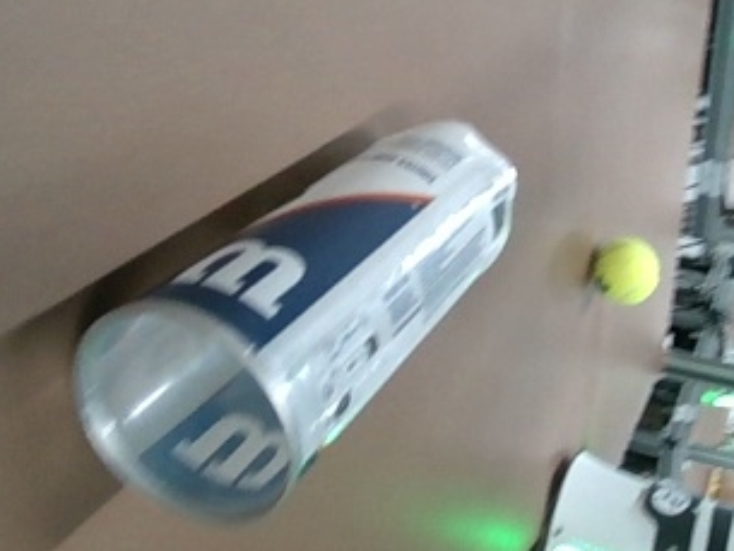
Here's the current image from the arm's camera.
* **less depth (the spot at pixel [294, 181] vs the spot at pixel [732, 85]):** the spot at pixel [294, 181]
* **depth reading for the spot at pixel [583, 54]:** 756 mm
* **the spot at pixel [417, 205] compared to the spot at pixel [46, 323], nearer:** the spot at pixel [46, 323]
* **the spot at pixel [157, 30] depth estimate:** 300 mm
